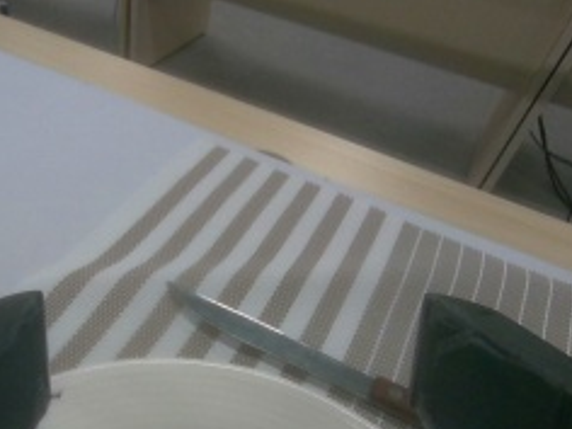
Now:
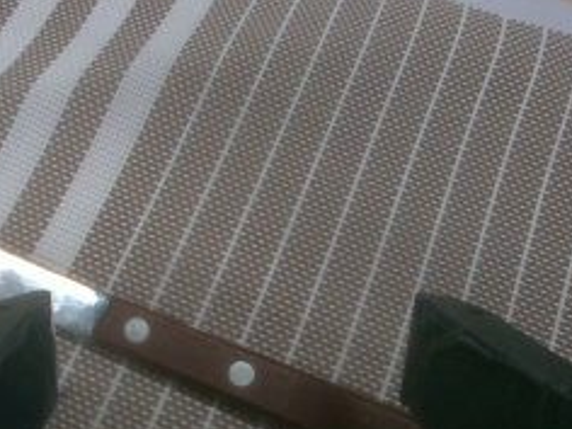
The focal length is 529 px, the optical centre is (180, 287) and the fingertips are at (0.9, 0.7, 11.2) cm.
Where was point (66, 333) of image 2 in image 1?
[350, 391]
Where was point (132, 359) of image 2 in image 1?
[391, 411]
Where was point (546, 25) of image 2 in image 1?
out of view
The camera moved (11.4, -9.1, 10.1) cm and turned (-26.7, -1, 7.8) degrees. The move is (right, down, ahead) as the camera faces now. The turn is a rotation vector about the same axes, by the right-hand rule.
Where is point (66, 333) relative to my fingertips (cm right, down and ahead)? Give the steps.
In image 1: (350, 391)
Lens distortion: small
With the camera's turn undone = (350, 391) rotated by (26.7, 1, -7.8) degrees = (361, 114)
Parallax in x = 361 - 66 = 295 px
Pixels from centre = 361 - 180 = 181 px
Depth = (focal length * move right - pixels from centre * move ahead) / parallax = (529 * 11.4 - 181 * 10.1) / 295 = (6030.6 - 1828.1) / 295 = 4202.5 / 295 = 14.2 cm
Right of the camera = (x - centre x) * depth / focal length = (66 - 180) * 14.2 / 529 = -3.1 cm
Down from the camera = (y - centre y) * depth / focal length = (333 - 287) * 14.2 / 529 = 1.2 cm
Offset = (right, down, depth) - fingertips = (-3.1, 1.2, 14.2) - (0.9, 0.7, 11.2) = (-4.0, 0.5, 3.0) cm
Would closing now pinch that exact spot? no
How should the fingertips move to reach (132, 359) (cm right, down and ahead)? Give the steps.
In image 1: (391, 411)
Lens distortion: small
With the camera's turn undone = (391, 411) rotated by (26.7, 1, -7.8) degrees = (403, 129)
Parallax in x = 403 - 132 = 271 px
Pixels from centre = 403 - 180 = 223 px
Depth = (focal length * move right - pixels from centre * move ahead) / parallax = (529 * 11.4 - 223 * 10.1) / 271 = (6030.6 - 2252.3) / 271 = 3778.3 / 271 = 13.9 cm
Right of the camera = (x - centre x) * depth / focal length = (132 - 180) * 13.9 / 529 = -1.3 cm
Down from the camera = (y - centre y) * depth / focal length = (359 - 287) * 13.9 / 529 = 1.9 cm
Offset = (right, down, depth) - fingertips = (-1.3, 1.9, 13.9) - (0.9, 0.7, 11.2) = (-2.2, 1.2, 2.7) cm
Would closing now pinch that exact spot? no
